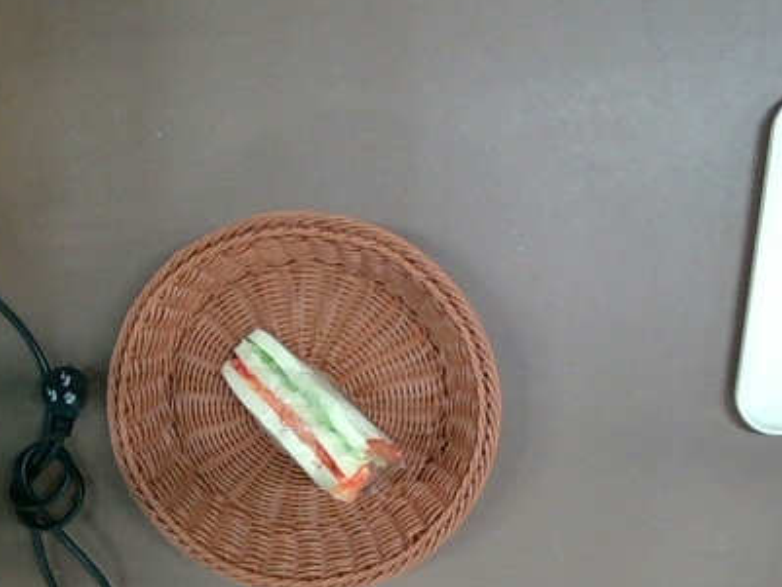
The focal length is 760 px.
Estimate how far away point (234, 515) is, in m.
0.615
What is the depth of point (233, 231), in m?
0.533
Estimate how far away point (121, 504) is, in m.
0.639
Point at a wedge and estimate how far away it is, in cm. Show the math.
Pixel: (311, 414)
Opposite edges: (278, 440), (333, 385)
Size in pixels = sqrt((333 - 278)**2 + (440 - 385)**2) = 78 px
Physical size ~ 5.4 cm
Depth = focal length * physical size / size in pixels = 760 * 5.4 / 78 = 52.6 cm
